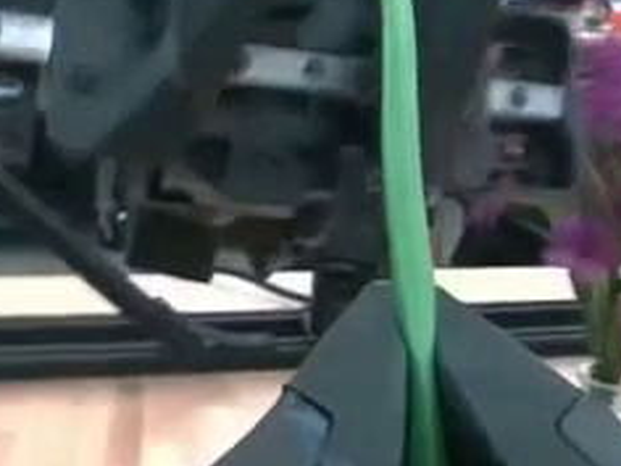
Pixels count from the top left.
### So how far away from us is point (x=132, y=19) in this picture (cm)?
19.0 cm

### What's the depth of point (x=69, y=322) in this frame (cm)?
74.9 cm

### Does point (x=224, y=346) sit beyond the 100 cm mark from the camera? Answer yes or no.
No

